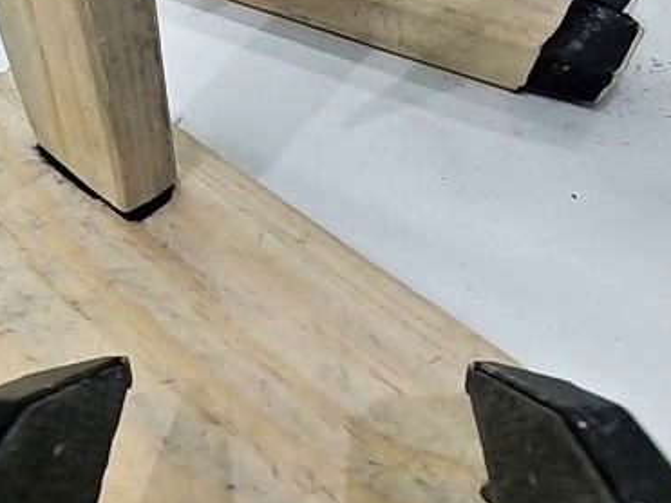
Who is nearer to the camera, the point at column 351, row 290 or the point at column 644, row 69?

The point at column 351, row 290.

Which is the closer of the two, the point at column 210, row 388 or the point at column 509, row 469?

The point at column 509, row 469.

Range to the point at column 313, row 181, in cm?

Around 19.3 cm.

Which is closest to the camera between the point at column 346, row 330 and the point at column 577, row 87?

The point at column 346, row 330.

